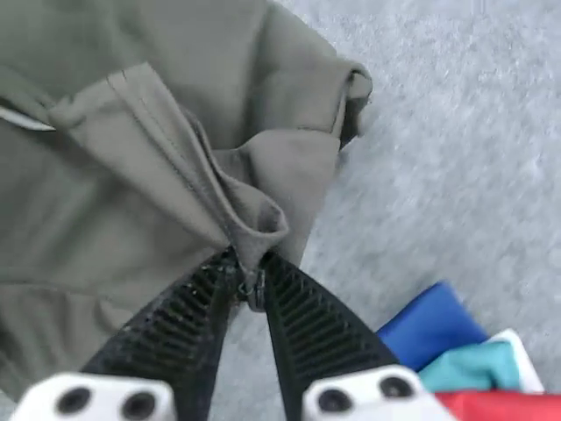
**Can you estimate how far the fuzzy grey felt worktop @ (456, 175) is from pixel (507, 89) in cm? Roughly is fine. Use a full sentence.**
Pixel (507, 89) and the fuzzy grey felt worktop @ (456, 175) sit about 6 cm from each other.

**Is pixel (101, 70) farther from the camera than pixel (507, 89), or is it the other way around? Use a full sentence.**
For pixel (101, 70) versus pixel (507, 89), the deeper object is pixel (507, 89).

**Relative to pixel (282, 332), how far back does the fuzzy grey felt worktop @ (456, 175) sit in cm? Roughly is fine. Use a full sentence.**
Seen from the camera, the fuzzy grey felt worktop @ (456, 175) lies further off than pixel (282, 332) by about 15 cm.

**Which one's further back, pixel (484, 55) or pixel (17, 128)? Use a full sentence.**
Ranking pixel (484, 55) and pixel (17, 128) by depth, the farther comes out as pixel (484, 55).

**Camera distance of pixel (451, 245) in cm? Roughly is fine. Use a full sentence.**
The estimated depth of pixel (451, 245) from the camera is 26 cm.

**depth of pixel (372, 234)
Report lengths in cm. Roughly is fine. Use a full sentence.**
Pixel (372, 234) has a depth from the camera of 24 cm.

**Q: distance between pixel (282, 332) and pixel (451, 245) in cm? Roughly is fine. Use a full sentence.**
The straight-line distance between pixel (282, 332) and pixel (451, 245) is 19 cm.

